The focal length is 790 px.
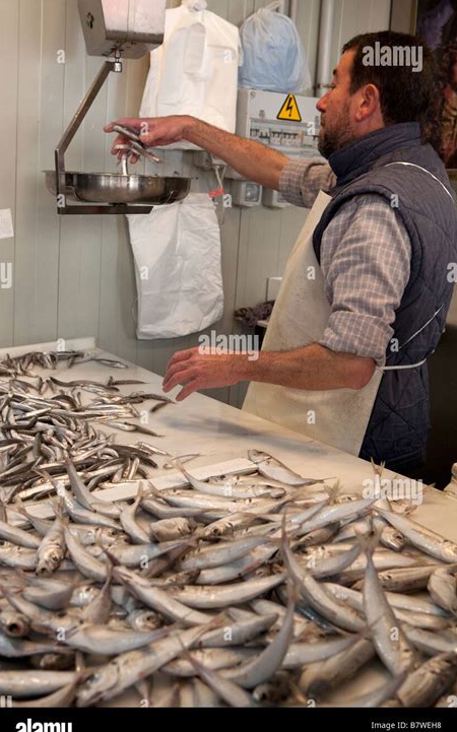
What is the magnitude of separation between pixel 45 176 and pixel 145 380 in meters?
1.05

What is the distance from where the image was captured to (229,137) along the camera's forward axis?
3.33 metres

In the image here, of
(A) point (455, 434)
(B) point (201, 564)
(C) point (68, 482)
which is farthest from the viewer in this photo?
(A) point (455, 434)

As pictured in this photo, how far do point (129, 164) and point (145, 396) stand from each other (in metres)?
1.19

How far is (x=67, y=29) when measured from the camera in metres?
3.44

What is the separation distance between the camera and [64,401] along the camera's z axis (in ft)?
9.24

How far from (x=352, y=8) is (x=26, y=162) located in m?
2.16

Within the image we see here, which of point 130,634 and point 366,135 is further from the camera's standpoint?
point 366,135

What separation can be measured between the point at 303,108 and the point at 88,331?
61.9 inches

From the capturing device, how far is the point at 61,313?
375 centimetres

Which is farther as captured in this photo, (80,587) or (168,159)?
(168,159)

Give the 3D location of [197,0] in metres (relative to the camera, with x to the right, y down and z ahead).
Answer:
(-0.14, -1.64, 3.53)

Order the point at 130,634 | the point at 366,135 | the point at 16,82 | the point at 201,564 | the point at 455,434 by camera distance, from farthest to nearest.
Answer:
the point at 455,434 > the point at 16,82 > the point at 366,135 > the point at 201,564 > the point at 130,634

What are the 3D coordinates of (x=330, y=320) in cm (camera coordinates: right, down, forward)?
(30, -13, 232)

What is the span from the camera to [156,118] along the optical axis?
3.20 meters

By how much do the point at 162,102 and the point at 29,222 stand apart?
0.81 metres

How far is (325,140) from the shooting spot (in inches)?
106

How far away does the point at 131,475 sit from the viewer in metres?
2.16

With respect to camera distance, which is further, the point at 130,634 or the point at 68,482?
the point at 68,482

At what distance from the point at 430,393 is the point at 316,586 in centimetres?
279

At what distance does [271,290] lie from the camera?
4.40m

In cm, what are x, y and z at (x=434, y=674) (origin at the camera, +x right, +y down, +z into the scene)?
(33, 50, 127)

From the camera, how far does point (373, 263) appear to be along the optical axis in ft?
7.43
